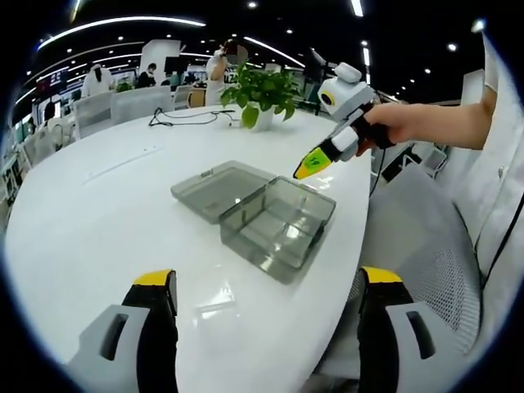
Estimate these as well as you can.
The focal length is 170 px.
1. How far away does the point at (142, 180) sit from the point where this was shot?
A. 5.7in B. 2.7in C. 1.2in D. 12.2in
D.
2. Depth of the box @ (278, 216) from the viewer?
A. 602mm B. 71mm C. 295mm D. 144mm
C.
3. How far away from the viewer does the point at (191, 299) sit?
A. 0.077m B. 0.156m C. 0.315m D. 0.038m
B.
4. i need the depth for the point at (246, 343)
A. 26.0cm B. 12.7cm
B.
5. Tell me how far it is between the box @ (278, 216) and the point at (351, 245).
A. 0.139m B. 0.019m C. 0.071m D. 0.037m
A.
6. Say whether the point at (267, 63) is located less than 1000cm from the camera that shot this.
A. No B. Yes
B.
